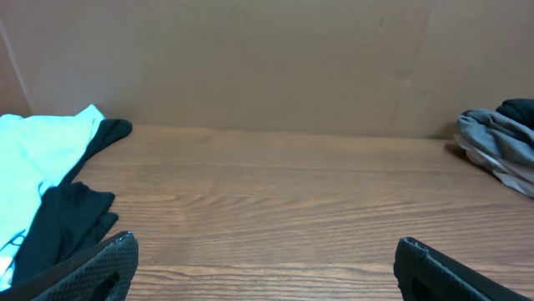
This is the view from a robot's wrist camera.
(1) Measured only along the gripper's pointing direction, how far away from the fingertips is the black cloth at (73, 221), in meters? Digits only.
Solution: 0.163
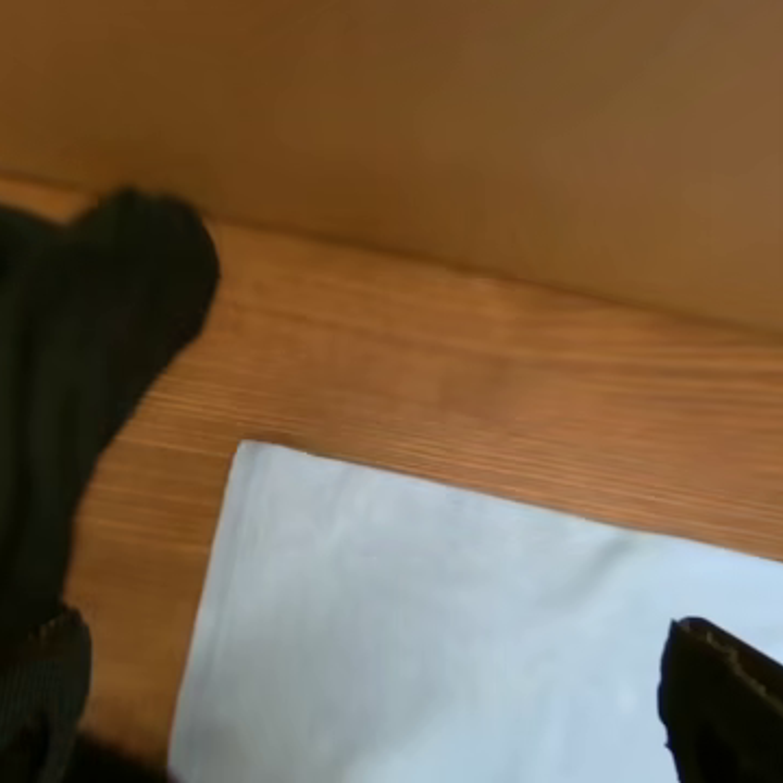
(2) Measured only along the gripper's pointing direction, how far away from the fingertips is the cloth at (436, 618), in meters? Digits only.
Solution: 0.170
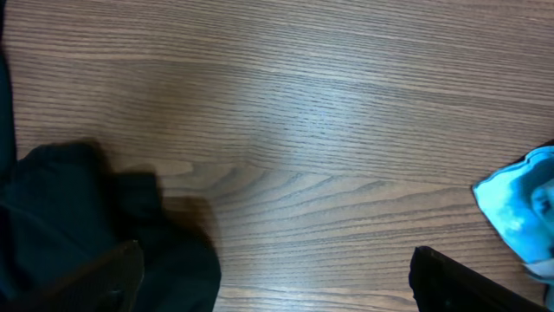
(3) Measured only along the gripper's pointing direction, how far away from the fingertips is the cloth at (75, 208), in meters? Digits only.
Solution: 0.111
